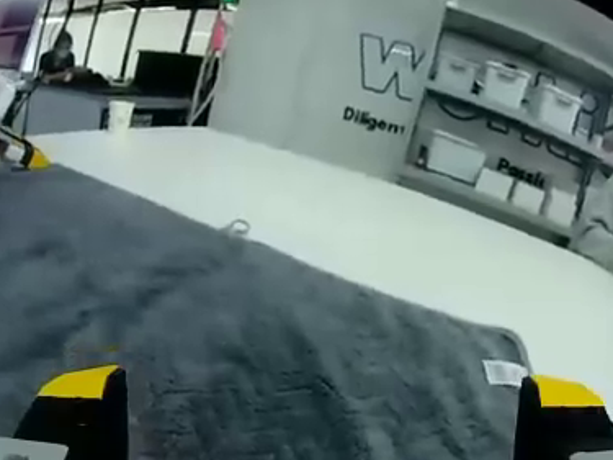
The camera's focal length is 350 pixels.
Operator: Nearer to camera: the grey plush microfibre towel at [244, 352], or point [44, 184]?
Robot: the grey plush microfibre towel at [244, 352]
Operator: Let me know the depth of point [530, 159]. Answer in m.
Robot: 2.261 m
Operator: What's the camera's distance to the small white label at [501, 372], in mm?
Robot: 255 mm
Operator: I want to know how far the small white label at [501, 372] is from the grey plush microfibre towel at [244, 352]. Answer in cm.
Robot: 22.1 cm
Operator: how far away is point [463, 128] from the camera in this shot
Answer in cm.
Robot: 239.2 cm
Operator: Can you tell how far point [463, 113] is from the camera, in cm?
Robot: 235.9 cm
